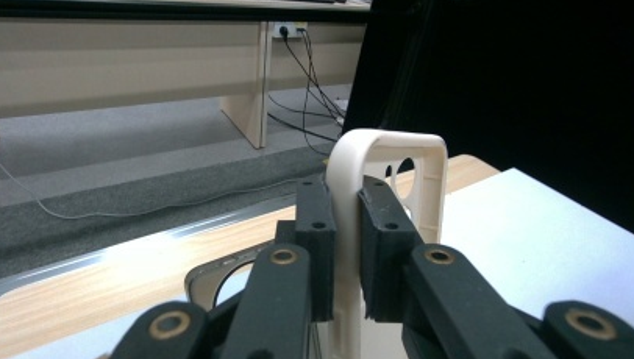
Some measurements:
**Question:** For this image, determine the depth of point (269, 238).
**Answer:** 45.7 cm

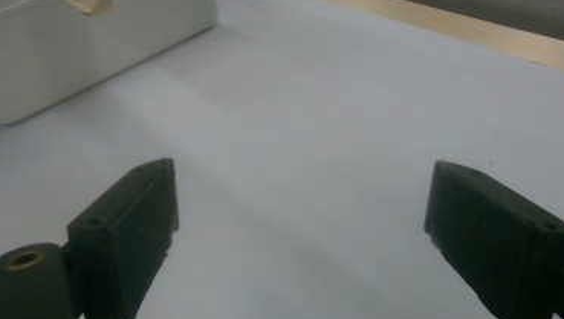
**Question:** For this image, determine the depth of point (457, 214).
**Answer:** 8.3 cm

